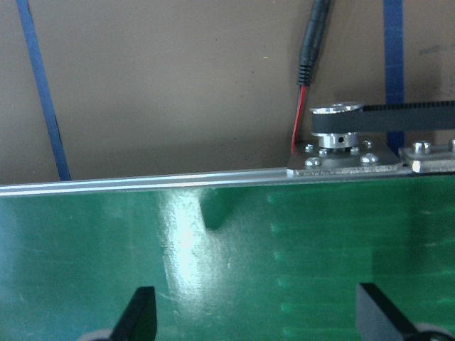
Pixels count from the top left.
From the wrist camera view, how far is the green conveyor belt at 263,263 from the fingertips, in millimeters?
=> about 14mm
